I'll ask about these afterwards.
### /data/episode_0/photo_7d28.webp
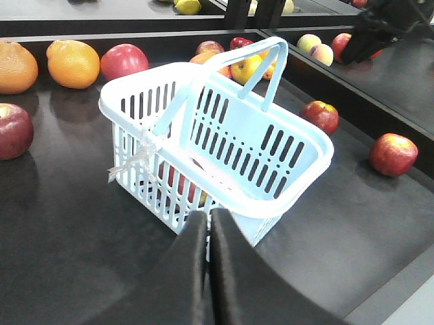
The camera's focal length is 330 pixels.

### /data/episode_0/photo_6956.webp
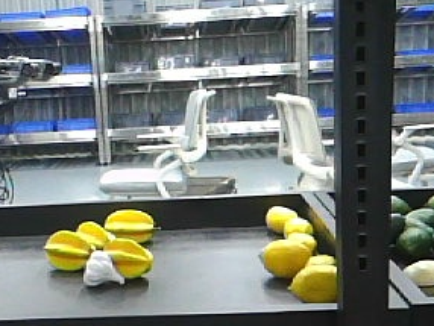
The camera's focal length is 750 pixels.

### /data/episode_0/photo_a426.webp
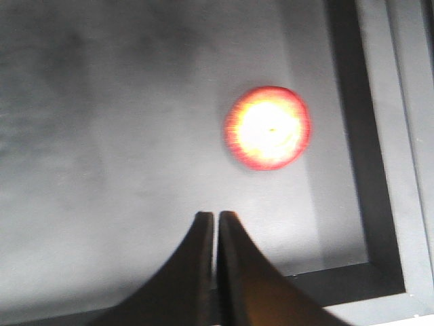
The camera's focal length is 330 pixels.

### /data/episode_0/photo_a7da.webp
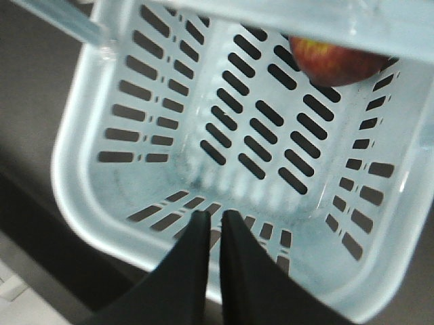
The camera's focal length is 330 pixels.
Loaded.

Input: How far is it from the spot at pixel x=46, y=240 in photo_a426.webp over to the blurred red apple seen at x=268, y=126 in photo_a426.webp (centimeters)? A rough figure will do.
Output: About 27cm, straight-line.
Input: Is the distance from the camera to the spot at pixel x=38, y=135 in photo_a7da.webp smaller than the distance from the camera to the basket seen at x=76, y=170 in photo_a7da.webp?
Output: Nope.
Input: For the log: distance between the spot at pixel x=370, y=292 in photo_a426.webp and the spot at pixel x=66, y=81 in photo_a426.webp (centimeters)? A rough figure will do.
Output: It's about 36cm.
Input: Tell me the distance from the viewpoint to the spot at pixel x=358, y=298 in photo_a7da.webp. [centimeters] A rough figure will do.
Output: 18cm.
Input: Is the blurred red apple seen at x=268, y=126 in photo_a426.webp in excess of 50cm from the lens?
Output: Nope.
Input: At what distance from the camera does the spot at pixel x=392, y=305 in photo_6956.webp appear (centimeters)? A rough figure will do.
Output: Its depth is about 92cm.
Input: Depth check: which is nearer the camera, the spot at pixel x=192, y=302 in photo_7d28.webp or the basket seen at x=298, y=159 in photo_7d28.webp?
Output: It's the spot at pixel x=192, y=302 in photo_7d28.webp.
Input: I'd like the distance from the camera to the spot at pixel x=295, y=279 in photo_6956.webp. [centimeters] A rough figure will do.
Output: The spot at pixel x=295, y=279 in photo_6956.webp sits about 113cm away.
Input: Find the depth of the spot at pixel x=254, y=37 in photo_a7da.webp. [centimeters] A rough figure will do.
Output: About 31cm.
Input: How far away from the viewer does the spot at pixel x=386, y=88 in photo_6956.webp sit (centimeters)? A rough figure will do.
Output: 81cm or so.
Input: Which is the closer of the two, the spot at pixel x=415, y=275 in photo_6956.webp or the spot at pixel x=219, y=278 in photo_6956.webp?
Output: It looks like the spot at pixel x=415, y=275 in photo_6956.webp is nearer.
